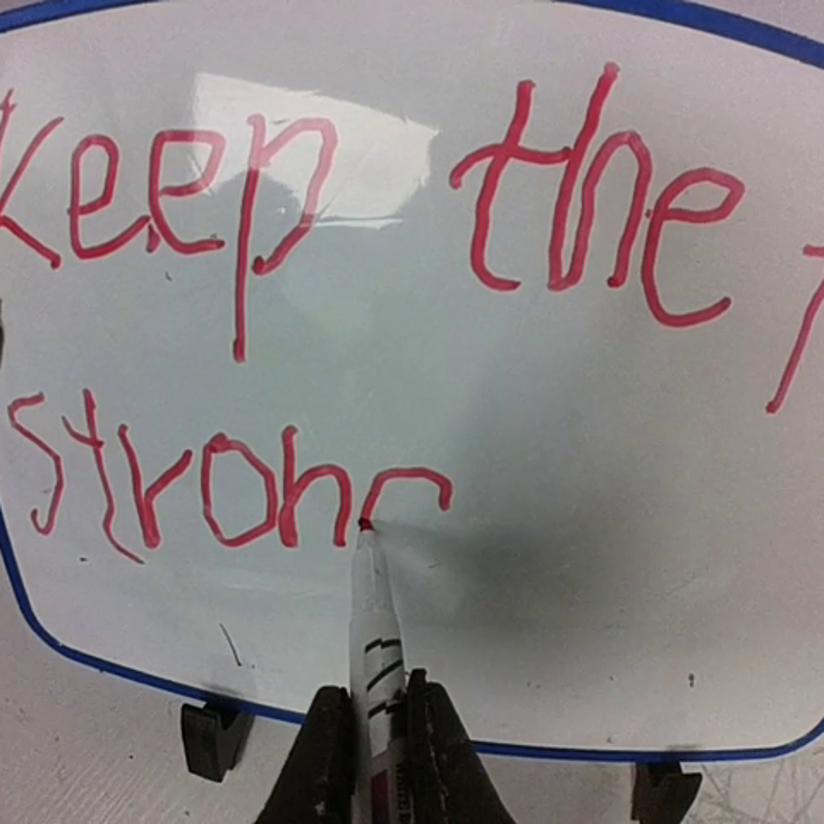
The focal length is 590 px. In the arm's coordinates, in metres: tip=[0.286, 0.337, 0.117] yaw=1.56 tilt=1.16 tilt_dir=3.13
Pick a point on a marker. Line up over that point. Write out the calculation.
Marker: pixel (383, 799)
Where the gripper would land: (389, 714)
Offset right in the image ≈ -0.002 m
Offset up in the image ≈ -0.017 m
Image right, in the arm's axes = (cos(yaw), sin(yaw)) = (cos(1.56), sin(1.56)) = (0.011, 1.000)
Image up, in the arm's axes = (-sin(yaw), cos(yaw)) = (-1.000, 0.011)
Move = offset right * image right + offset up * image up = -0.002 * (0.011, 1.000) + (-0.017) * (-1.000, 0.011) = (0.017, -0.002) m
New position = tip + move = (0.286, 0.337) + (0.017, -0.002) = (0.303, 0.335) m
Length of the move = sqrt(0.017^2 + (-0.002)^2) = 0.017 m
Lined up to begin with (within 0.02 m)? 0.017 < 0.02, so yes
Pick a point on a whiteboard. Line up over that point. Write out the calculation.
Whiteboard: pixel (558, 290)
Where the gripper would land: (389, 714)
Offset right in the image ≈ 0.034 m
Offset up in the image ≈ 0.069 m
Image right, in the arm's axes = (cos(yaw), sin(yaw)) = (cos(1.56), sin(1.56)) = (0.011, 1.000)
Image up, in the arm's axes = (-sin(yaw), cos(yaw)) = (-1.000, 0.011)
Move = offset right * image right + offset up * image up = 0.034 * (0.011, 1.000) + 0.069 * (-1.000, 0.011) = (-0.069, 0.035) m
New position = tip + move = (0.286, 0.337) + (-0.069, 0.035) = (0.217, 0.372) m
Length of the move = sqrt((-0.069)^2 + 0.035^2) = 0.077 m
Lined up to begin with (within 0.02 m)? 0.077 >= 0.02, so no
